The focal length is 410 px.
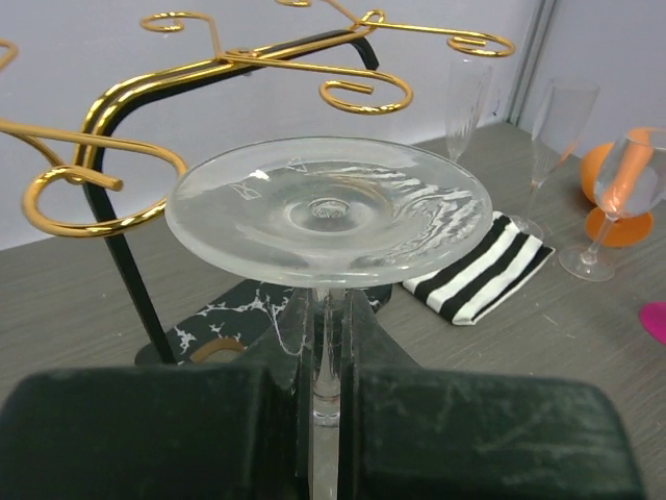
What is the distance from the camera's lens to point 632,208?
1.461 ft

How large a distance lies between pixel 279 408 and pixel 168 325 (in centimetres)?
45.1

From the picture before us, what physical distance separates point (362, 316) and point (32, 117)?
0.58 metres

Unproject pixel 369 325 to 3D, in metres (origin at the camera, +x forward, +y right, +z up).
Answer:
(0.107, 0.010, -0.019)

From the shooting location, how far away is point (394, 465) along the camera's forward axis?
0.03 m

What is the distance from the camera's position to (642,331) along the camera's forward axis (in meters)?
0.45

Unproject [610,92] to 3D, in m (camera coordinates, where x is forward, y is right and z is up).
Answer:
(0.738, 0.507, 0.292)

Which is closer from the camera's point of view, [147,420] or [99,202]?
[147,420]

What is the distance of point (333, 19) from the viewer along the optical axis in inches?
24.23

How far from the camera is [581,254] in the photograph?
0.54 m

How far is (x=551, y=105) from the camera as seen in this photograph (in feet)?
1.51

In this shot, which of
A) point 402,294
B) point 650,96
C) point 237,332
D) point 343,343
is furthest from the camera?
point 650,96

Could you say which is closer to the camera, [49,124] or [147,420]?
[147,420]

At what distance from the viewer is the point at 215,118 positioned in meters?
0.62

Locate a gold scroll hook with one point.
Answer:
[94, 177]

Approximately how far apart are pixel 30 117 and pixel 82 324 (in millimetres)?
271

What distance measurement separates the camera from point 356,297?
5.24 inches

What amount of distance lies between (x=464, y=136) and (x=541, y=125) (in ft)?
0.35
